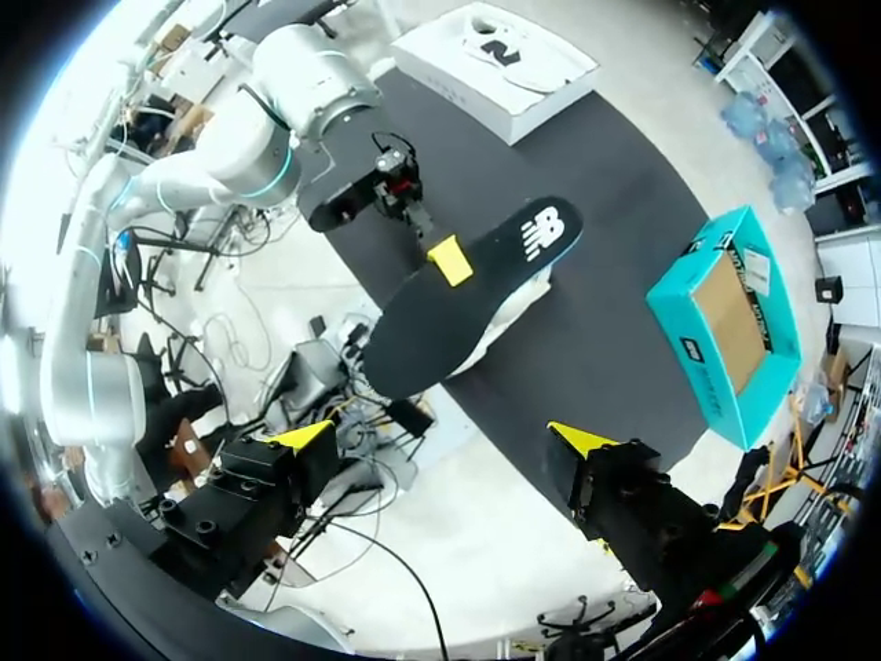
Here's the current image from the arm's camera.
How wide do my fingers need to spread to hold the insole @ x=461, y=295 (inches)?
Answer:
roughly 3.1 in
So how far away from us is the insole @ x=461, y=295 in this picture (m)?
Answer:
roughly 0.251 m
